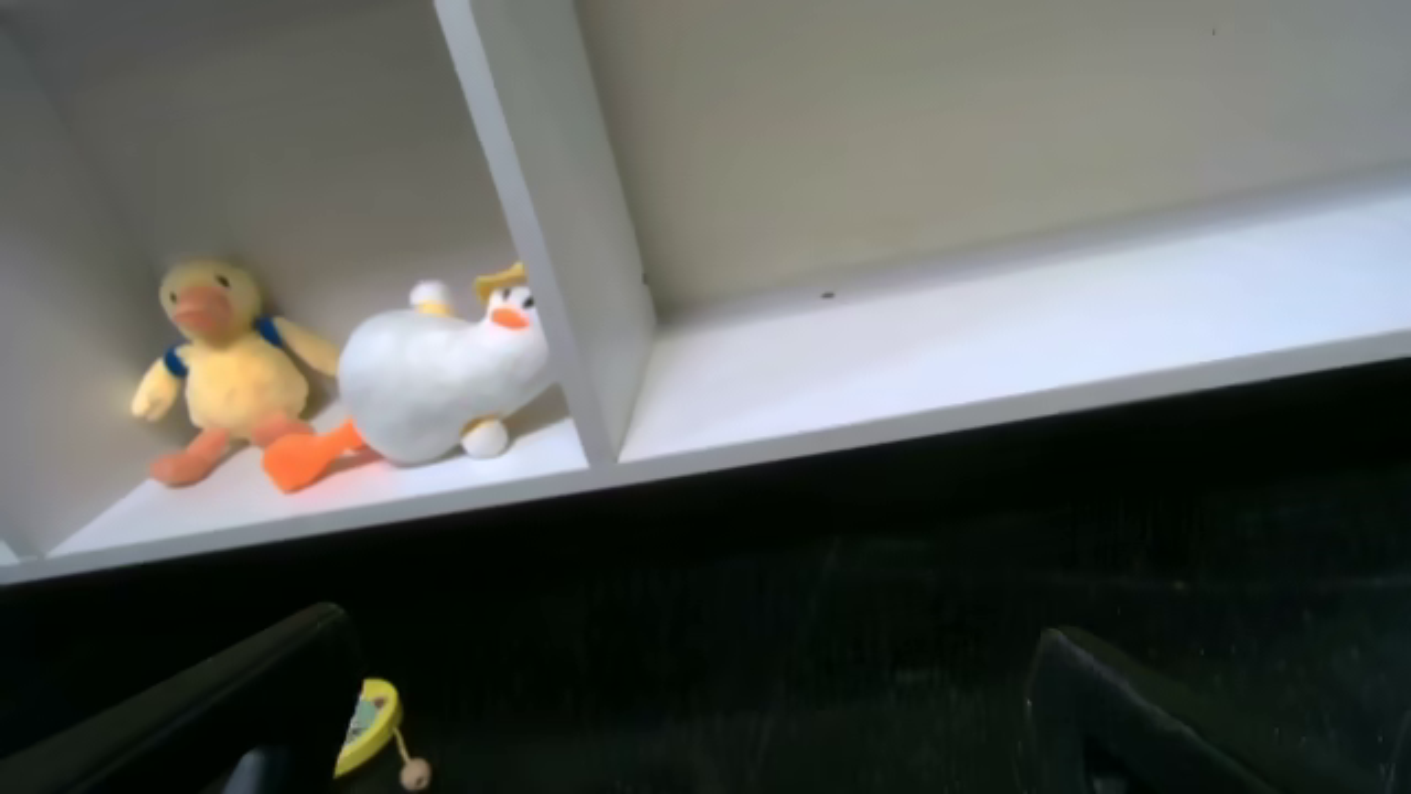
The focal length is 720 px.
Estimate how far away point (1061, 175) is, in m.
0.45
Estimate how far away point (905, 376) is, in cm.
33.5
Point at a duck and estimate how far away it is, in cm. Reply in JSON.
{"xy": [237, 376], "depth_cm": 42.1}
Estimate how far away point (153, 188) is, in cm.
43.0
